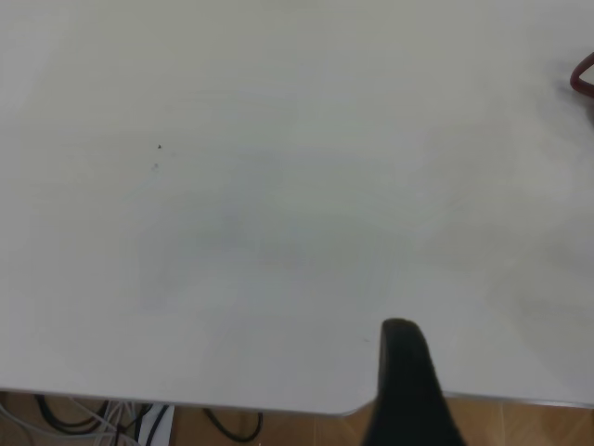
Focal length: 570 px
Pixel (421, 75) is 0.00 metres above the work surface.
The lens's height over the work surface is 0.47 metres.
